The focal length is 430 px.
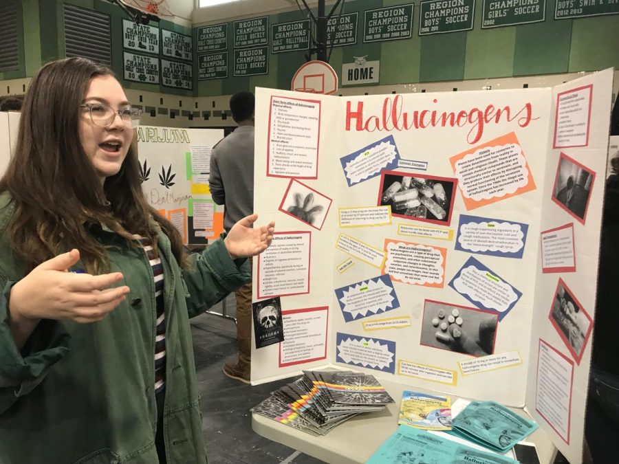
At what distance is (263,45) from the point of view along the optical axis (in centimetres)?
600

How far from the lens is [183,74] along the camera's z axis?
6.59 metres

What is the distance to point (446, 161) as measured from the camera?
1308 mm

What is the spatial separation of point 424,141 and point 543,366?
28.3 inches

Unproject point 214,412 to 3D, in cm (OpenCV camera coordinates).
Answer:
(-58, 110, 265)

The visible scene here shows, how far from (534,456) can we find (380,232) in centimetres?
72

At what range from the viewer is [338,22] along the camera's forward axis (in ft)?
17.0

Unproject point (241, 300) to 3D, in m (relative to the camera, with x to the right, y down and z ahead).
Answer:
(-0.46, 0.47, 2.97)

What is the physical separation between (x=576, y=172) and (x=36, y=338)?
1.22 metres

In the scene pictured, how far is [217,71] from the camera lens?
21.4 feet

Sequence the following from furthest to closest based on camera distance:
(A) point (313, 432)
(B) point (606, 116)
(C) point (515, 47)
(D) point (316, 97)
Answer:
(C) point (515, 47) → (D) point (316, 97) → (A) point (313, 432) → (B) point (606, 116)

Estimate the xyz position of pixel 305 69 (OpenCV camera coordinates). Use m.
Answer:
(-0.04, -1.61, 4.31)

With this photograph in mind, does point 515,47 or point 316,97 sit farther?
point 515,47

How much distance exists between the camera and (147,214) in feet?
3.99

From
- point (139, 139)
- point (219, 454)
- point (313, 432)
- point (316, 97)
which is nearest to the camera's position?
point (313, 432)

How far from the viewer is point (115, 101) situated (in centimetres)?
105

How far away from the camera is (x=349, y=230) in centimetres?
146

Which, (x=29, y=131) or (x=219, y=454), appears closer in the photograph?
(x=29, y=131)

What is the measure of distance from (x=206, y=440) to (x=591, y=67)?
14.8 feet

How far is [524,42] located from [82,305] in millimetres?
4806

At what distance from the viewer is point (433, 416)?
47.3 inches

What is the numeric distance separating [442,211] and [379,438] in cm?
67

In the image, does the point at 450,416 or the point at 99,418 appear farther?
the point at 450,416
